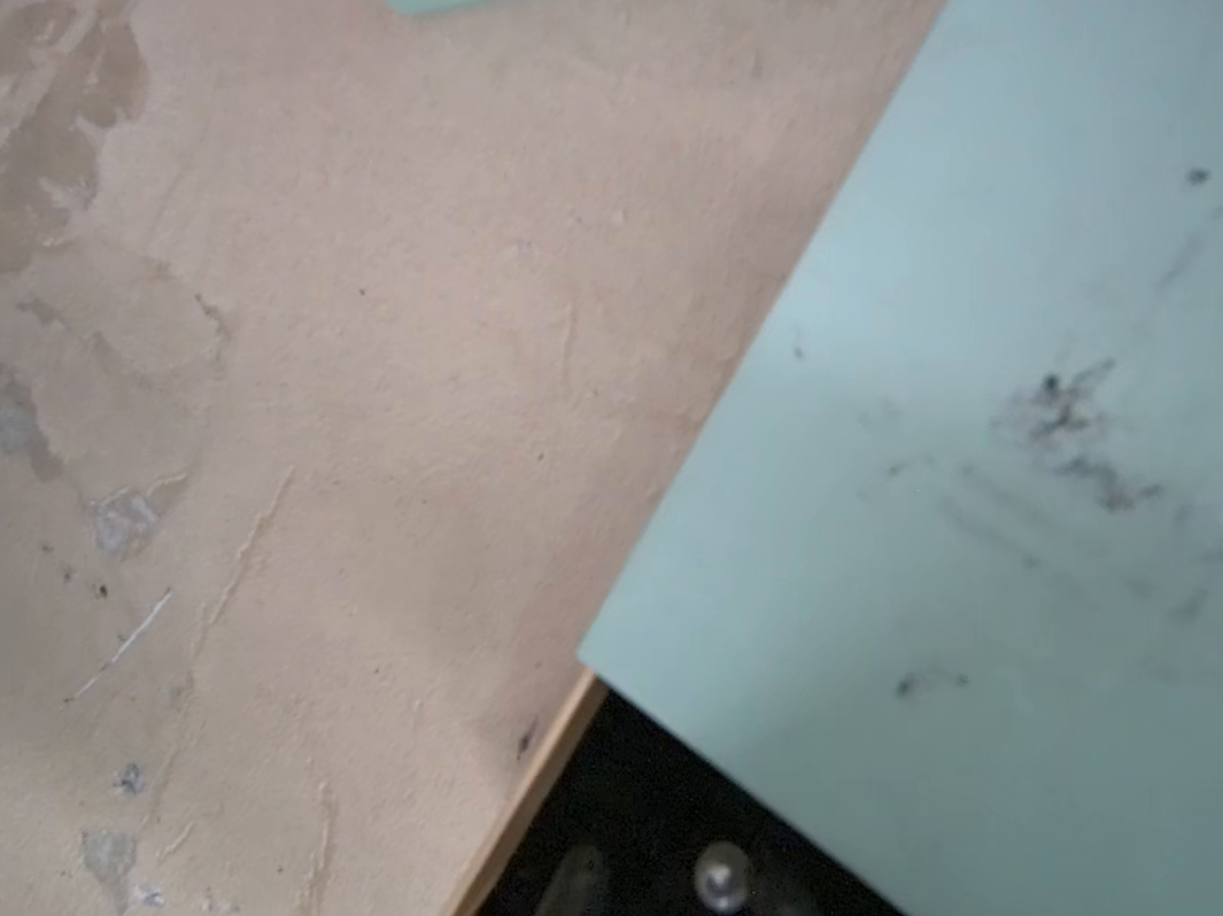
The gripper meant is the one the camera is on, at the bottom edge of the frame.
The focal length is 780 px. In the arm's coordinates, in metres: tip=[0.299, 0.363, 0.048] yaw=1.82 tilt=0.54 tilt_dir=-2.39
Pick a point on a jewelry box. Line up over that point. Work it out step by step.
Jewelry box: at (1197, 382)
Going straight down, the gripper lands at: (707, 856)
Gap right in the picture ≈ 0.055 m
Gap up in the picture ≈ 0.059 m
Picture right, in the arm's axes = (cos(yaw), sin(yaw)) = (cos(1.82), sin(1.82)) = (-0.247, 0.969)
Picture up, in the arm's axes = (-sin(yaw), cos(yaw)) = (-0.969, -0.247)
Move = gap right × picture right + gap up × picture up = 0.055 × (-0.247, 0.969) + 0.059 × (-0.969, -0.247) = (-0.071, 0.039) m
Target = tip + move = (0.299, 0.363) + (-0.071, 0.039) = (0.228, 0.402) m
Length of the move = √((-0.071)² + 0.039²) = 0.081 m
Lined up before the move (within 0.02 m)? 0.081 ≥ 0.02, so no
